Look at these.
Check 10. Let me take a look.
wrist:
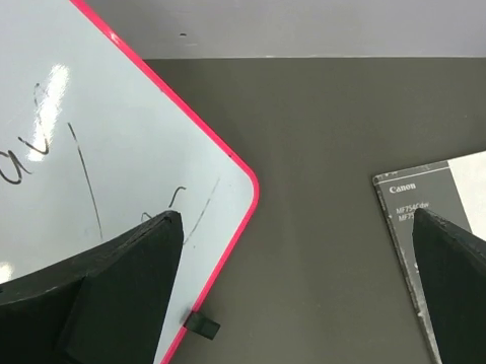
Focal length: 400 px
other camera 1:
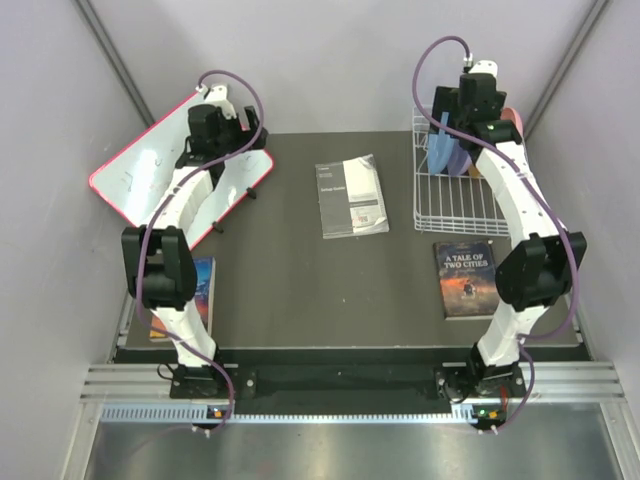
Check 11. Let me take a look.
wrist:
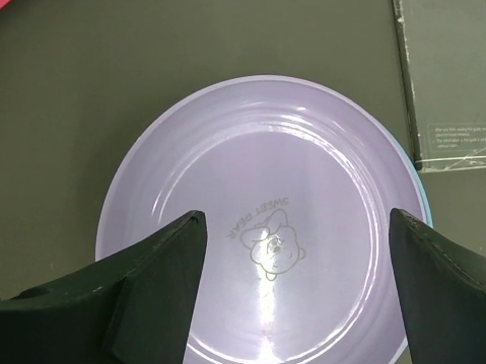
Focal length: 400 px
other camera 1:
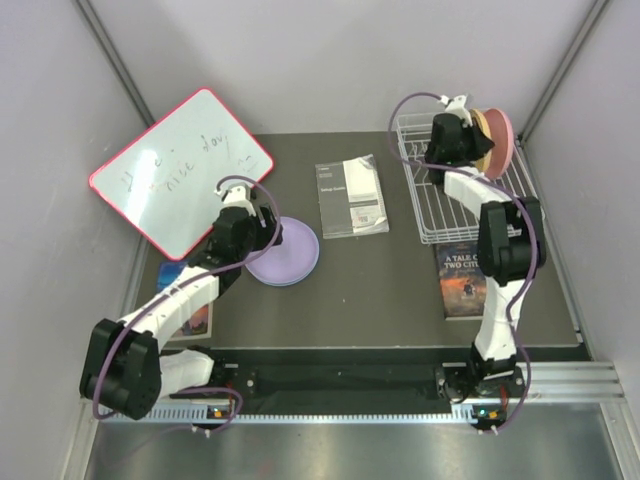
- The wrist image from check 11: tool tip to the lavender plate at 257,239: 10.6 centimeters
